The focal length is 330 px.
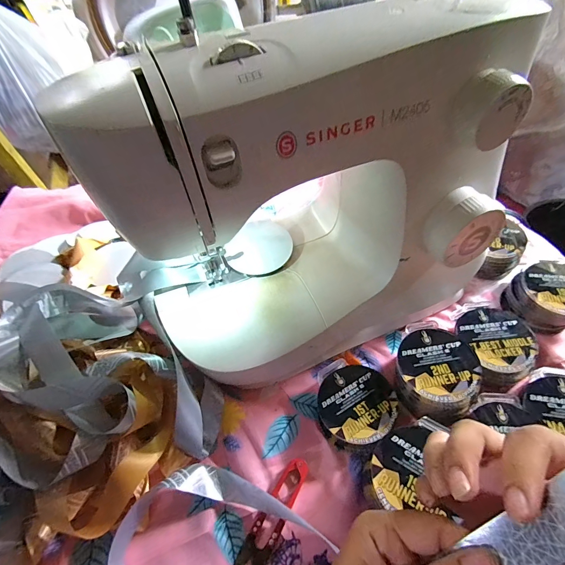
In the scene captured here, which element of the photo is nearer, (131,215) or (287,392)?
(131,215)

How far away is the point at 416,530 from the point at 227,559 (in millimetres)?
175

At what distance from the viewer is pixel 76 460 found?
26.3 cm

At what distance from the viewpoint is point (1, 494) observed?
0.27 m

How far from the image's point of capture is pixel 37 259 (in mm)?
447

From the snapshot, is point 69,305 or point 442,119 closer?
point 442,119

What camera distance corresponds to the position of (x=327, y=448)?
1.003ft

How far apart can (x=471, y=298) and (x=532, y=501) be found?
0.32 metres

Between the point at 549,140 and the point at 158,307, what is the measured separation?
1524 mm

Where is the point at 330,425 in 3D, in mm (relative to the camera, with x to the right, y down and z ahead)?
(45, 133, 298)

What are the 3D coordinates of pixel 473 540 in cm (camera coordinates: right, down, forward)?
(9.3, 12.5, 15.1)

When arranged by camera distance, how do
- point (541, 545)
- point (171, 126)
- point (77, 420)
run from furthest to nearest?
point (77, 420) > point (171, 126) > point (541, 545)

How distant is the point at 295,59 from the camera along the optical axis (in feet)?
0.66

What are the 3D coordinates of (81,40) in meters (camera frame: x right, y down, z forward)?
(-0.565, -0.678, 0.986)

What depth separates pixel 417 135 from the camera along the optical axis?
0.25 m

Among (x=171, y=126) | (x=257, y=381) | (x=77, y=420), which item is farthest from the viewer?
(x=257, y=381)

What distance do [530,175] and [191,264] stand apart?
1511 mm

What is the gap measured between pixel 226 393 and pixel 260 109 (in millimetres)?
256

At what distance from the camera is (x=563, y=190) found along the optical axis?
1.24 meters

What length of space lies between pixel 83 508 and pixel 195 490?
0.09m

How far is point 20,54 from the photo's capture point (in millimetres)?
908

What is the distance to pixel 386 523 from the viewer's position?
17.4cm

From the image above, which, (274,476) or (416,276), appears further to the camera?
(416,276)
